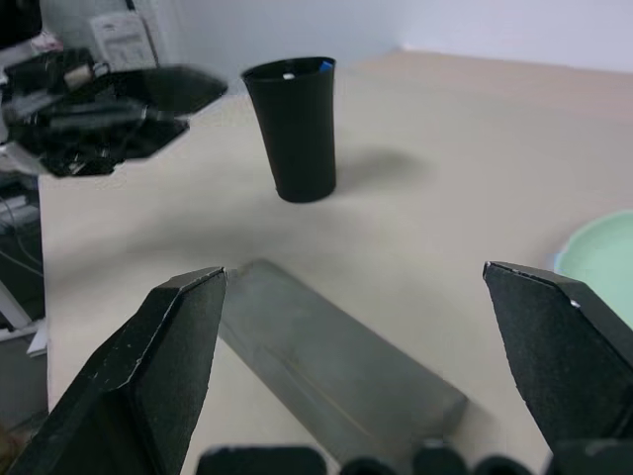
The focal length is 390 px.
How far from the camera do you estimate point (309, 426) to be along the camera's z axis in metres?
0.179

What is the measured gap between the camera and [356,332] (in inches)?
8.08

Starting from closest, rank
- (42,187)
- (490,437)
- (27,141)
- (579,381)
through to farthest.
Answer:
(579,381) → (490,437) → (27,141) → (42,187)

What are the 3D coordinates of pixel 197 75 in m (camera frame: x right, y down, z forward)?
(-0.064, -0.089, 0.217)

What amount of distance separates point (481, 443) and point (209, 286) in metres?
0.139

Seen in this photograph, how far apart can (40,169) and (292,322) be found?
0.156 metres

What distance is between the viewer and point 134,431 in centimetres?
6.1

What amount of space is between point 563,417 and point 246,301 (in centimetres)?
17.4

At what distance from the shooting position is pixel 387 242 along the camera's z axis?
0.962 ft

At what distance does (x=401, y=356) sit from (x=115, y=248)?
260mm

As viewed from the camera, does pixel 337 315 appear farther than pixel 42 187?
No

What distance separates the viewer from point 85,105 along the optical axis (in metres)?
0.198

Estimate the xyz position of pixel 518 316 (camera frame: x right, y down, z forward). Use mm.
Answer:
(46, 18, 87)

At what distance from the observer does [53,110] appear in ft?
0.641

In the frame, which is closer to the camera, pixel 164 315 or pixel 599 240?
pixel 164 315

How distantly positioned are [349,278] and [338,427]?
11.1 centimetres

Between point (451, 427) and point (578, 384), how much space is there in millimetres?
110

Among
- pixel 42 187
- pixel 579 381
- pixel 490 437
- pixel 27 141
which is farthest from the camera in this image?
pixel 42 187

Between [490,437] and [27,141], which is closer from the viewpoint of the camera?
[490,437]

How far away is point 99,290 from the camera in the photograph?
0.954ft

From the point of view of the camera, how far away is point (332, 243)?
30.0 centimetres

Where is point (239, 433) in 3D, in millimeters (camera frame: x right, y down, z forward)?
(-34, 93, 185)

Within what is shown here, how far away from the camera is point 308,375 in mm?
180
